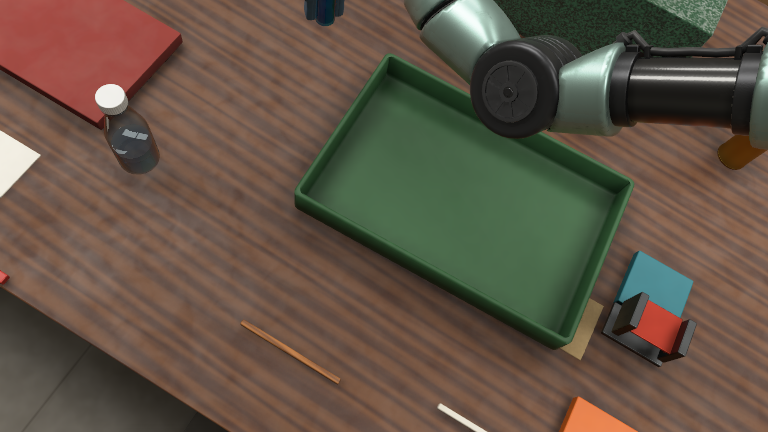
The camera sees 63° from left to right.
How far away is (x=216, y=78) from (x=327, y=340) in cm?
43.4

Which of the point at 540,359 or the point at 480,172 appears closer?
the point at 540,359

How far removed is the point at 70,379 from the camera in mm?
1452

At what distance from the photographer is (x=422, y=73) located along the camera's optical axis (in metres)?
0.950

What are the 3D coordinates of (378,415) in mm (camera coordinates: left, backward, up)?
(7, -801, -255)

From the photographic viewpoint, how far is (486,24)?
525mm

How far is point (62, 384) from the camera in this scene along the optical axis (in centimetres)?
144.5

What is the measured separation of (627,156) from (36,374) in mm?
1352

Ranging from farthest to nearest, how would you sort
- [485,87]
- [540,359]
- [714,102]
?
1. [540,359]
2. [485,87]
3. [714,102]

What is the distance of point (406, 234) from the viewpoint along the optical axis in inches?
35.19

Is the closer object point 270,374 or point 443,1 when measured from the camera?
point 443,1

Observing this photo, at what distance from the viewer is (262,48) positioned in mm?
986

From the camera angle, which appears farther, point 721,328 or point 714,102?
point 721,328

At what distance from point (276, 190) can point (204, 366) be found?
10.26 inches

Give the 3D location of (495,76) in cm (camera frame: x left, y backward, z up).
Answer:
(-9.2, -51.5, 11.5)

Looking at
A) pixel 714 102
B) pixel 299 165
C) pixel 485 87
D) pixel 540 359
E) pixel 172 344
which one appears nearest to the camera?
pixel 714 102

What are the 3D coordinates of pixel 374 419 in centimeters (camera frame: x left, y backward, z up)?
(1.2, -79.9, -25.9)

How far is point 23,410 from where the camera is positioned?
4.640 ft

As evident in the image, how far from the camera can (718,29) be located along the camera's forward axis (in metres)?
1.134

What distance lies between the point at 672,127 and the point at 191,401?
85.0cm

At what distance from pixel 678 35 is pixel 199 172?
720 mm

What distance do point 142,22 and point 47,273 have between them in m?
0.398

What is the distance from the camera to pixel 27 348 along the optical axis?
1.464 metres
